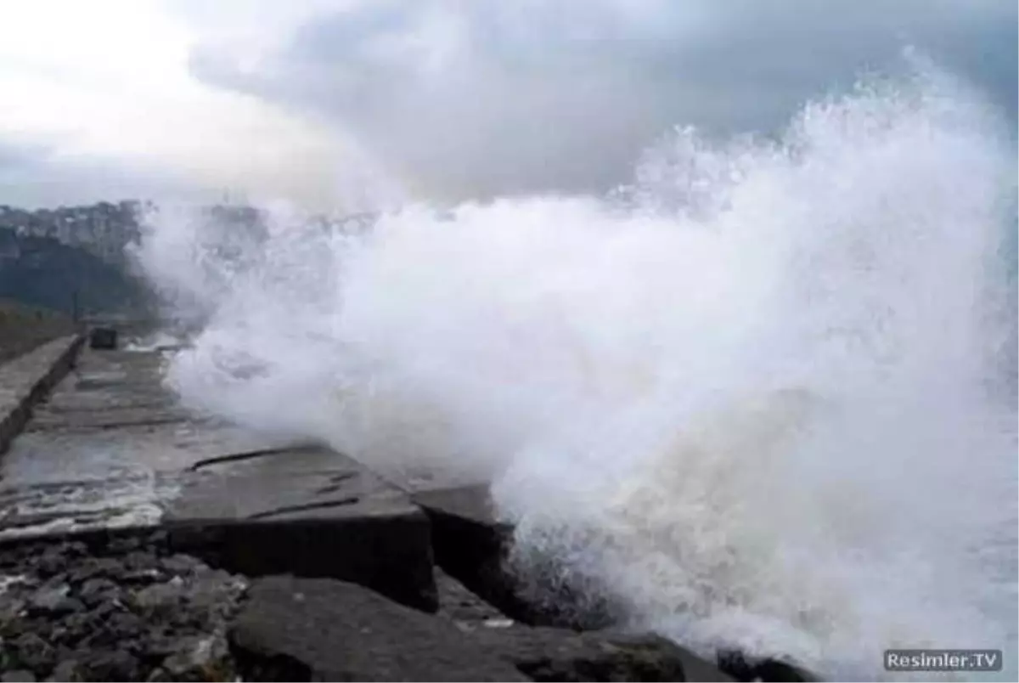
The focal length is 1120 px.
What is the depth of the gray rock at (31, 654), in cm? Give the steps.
Edges: (0, 654), (54, 654)
Real span ≈ 12.6 cm
Span in pixels = 54 - 0 = 54 px
Distance from the camera = focal length * real span / span in pixels = 1120 * 12.6 / 54 = 261.3 cm
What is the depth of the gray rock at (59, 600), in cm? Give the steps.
Edges: (28, 609), (82, 602)
Real span ≈ 13.8 cm
Span in pixels = sqrt((82 - 28)^2 + (609 - 602)^2) = 54 px
Distance from the camera = focal length * real span / span in pixels = 1120 * 13.8 / 54 = 286.2 cm
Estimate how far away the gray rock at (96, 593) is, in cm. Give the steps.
Edges: (78, 595), (118, 586)
Real span ≈ 10.7 cm
Span in pixels = sqrt((118 - 78)^2 + (595 - 586)^2) = 41 px
Distance from the camera = focal length * real span / span in pixels = 1120 * 10.7 / 41 = 292.3 cm
